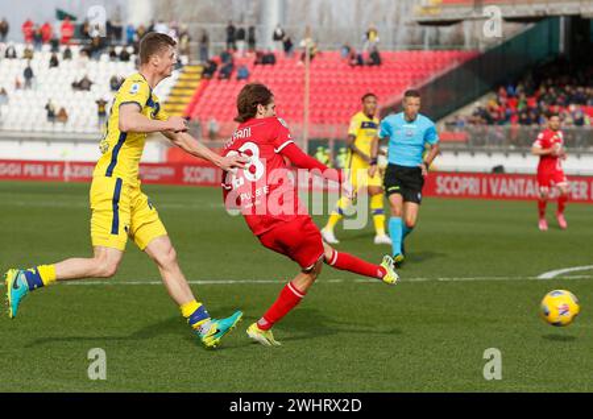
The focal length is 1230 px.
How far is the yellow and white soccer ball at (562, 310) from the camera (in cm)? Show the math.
Edge pixels: (540, 307), (580, 307)
Real span: about 32.0 cm
Span in the image = 580 - 540 = 40 px
Distance from the camera = focal length * real span / span in the image = 1230 * 32.0 / 40 = 984.0 cm
